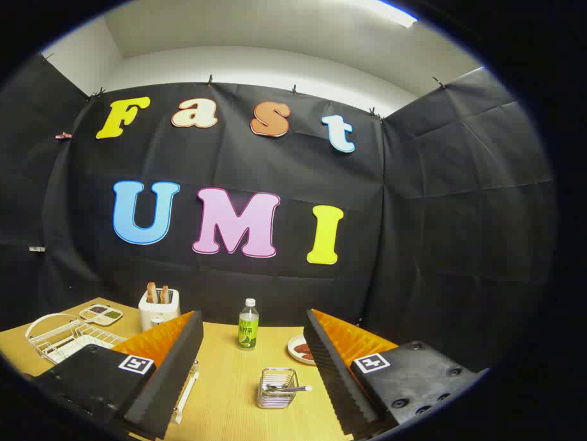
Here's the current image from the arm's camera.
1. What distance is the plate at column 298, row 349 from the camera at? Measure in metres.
Around 0.542m.
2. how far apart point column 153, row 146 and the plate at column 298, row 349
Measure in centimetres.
Around 109.0cm.
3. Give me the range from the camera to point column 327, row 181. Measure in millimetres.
Around 972mm.
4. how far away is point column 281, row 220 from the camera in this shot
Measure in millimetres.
Around 876mm.
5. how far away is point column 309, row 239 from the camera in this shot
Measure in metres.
Around 0.909m.
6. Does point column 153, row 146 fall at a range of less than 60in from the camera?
Yep.
